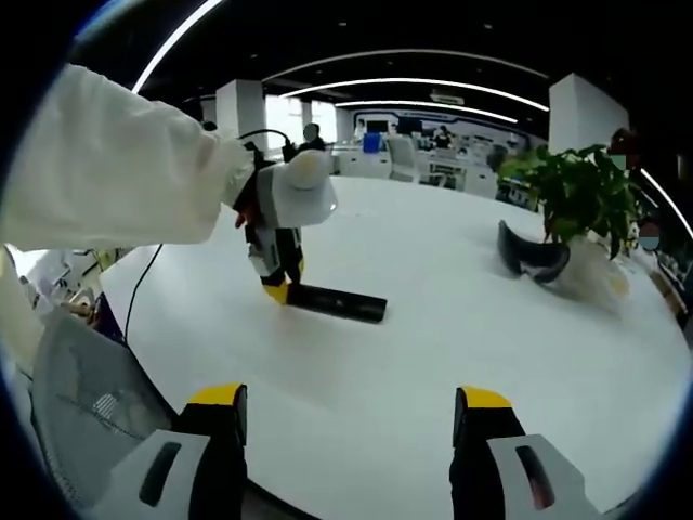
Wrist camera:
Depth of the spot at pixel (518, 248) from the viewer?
Somewhere near 38 cm.
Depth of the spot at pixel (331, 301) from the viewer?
Somewhere near 31 cm.
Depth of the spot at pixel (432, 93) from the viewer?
Somewhere near 355 cm.
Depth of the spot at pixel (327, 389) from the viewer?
Somewhere near 22 cm.
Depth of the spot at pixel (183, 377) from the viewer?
Somewhere near 21 cm.
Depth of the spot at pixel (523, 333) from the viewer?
Somewhere near 26 cm.
